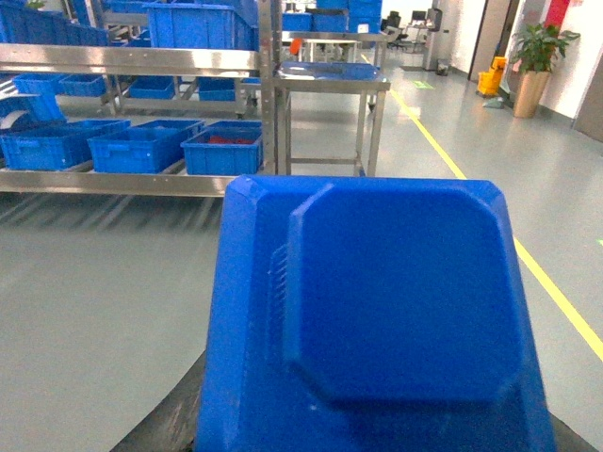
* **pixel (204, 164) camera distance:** 1.817 meters
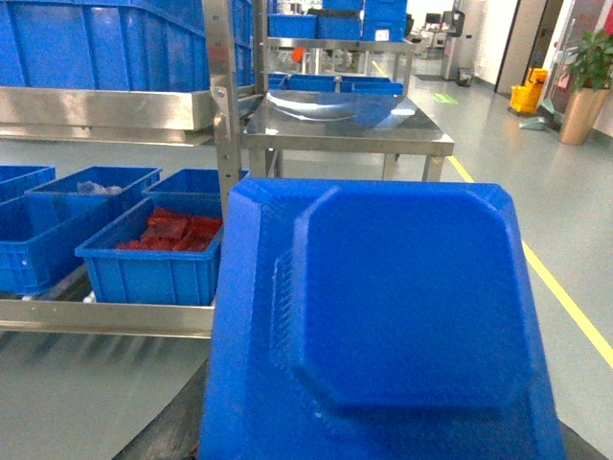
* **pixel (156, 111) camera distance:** 0.754 meters
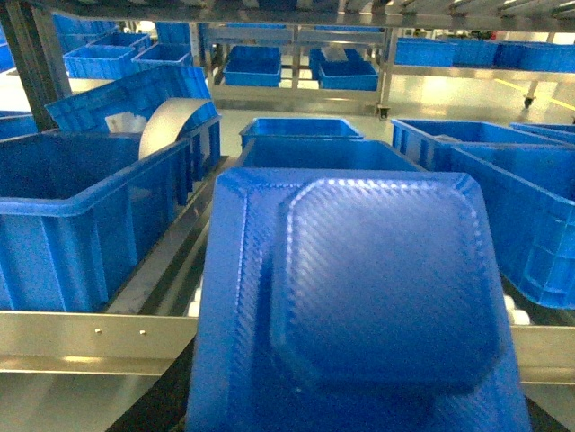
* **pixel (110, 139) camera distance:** 0.815 meters
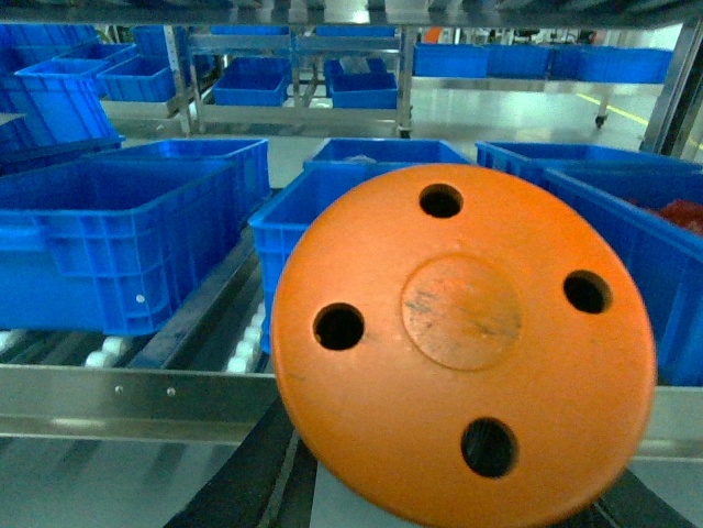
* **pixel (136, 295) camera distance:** 0.548 meters
